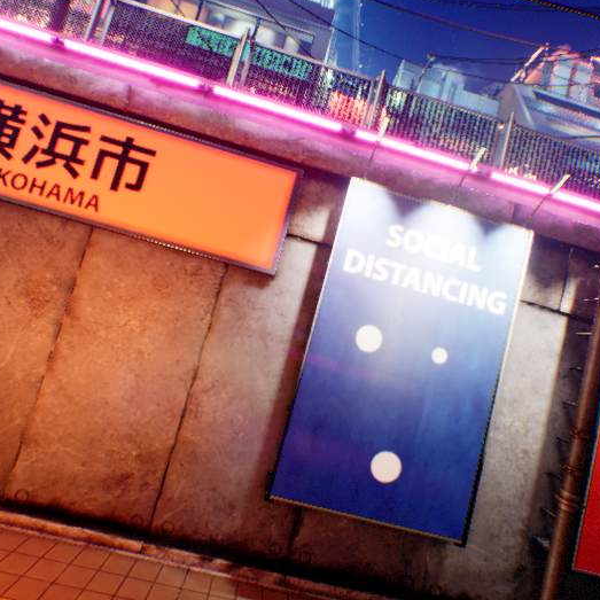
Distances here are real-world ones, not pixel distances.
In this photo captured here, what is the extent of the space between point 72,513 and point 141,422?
1.50 m

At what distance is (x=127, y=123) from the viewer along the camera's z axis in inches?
217

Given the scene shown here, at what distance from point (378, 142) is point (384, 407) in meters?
3.44

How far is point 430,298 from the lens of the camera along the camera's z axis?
499 cm

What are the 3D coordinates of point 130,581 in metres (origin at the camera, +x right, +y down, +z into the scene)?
(-2.06, 3.42, 4.48)

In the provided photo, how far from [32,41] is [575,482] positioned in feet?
32.2

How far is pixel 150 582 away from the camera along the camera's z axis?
14.9 ft

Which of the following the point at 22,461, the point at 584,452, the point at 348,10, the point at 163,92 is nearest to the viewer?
the point at 584,452

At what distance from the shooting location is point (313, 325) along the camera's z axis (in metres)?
4.90

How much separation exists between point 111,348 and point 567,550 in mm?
6256

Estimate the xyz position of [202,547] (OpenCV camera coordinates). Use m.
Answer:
(-1.37, 3.51, 5.19)

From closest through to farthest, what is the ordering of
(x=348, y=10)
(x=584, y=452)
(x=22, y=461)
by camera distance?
1. (x=584, y=452)
2. (x=22, y=461)
3. (x=348, y=10)

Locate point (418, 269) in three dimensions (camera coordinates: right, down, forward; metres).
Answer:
(1.63, -0.43, 5.01)

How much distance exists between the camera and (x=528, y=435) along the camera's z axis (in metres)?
5.56

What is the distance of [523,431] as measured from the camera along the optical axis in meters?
5.57

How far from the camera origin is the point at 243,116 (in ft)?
20.0

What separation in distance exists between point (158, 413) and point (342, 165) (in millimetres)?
4541

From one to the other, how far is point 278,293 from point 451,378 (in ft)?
8.96

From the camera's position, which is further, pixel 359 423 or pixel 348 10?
pixel 348 10

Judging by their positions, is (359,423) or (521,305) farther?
(521,305)

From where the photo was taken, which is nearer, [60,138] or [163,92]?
[60,138]

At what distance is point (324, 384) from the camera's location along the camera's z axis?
4.81 m

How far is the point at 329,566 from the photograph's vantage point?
5.25 meters
